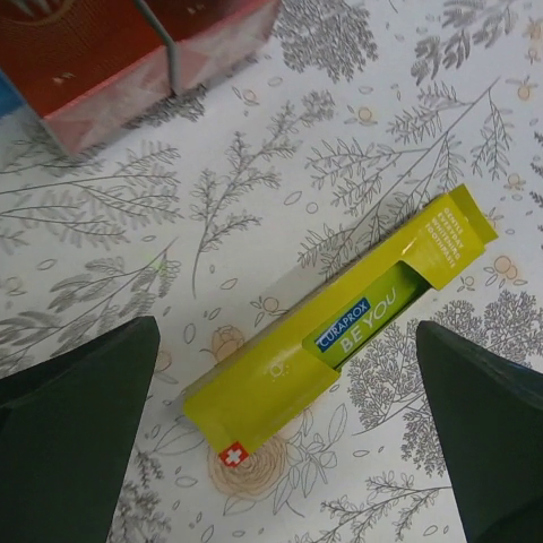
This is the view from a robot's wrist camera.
What's the z-distance of the yellow Curaprox box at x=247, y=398 from the camera? Report lengths in centimeters. 18.3 cm
The yellow Curaprox box, left or right of the fingertips, and how much? Report lengths in centimeters. Left: 1.6 cm
